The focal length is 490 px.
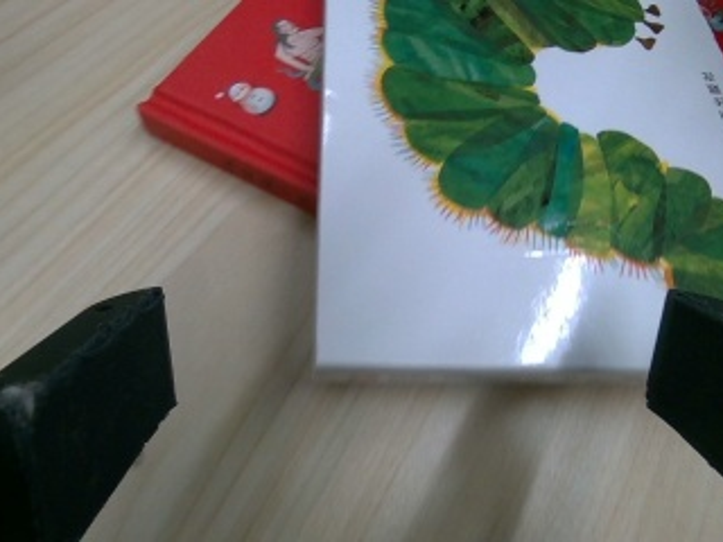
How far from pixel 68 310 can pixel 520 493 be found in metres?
0.119

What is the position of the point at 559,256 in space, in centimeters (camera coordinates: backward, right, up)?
(-11.3, 4.6, 0.3)

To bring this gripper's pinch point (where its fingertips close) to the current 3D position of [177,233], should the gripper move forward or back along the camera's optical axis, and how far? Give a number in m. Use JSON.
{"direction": "forward", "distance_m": 0.020}

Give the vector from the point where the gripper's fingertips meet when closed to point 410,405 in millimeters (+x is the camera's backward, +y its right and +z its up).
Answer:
(-8, 1, -26)

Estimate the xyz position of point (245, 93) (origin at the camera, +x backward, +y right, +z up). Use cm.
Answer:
(-14.2, -3.4, 5.1)

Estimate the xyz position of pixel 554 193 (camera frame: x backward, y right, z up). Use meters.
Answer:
(-0.121, 0.048, 0.019)

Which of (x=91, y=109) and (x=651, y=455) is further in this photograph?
(x=91, y=109)

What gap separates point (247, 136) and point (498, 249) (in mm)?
75

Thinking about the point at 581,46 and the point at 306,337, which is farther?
the point at 581,46

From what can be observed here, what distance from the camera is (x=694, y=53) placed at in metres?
0.153

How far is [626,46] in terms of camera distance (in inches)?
5.91

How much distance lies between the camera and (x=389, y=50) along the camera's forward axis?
0.136m

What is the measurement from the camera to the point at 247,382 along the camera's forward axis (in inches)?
4.70

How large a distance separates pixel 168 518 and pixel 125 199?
0.082 metres

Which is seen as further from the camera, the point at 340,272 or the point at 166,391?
the point at 340,272

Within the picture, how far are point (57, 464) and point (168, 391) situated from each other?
26mm

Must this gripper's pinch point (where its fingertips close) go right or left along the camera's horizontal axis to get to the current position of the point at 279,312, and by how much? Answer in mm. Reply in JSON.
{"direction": "left", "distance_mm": 32}

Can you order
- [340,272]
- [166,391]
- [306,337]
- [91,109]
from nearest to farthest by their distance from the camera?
[166,391] < [340,272] < [306,337] < [91,109]

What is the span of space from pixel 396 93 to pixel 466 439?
9.0 centimetres

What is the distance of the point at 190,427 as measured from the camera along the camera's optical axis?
4.47 inches

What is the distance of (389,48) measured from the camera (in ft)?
0.447

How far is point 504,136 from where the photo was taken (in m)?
0.127

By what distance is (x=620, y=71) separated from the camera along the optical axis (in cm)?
14.4

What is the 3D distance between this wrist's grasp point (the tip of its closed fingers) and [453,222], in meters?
0.022

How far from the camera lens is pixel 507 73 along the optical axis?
0.452 ft

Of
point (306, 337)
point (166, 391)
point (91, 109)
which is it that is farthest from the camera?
point (91, 109)

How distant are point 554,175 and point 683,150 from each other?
0.042m
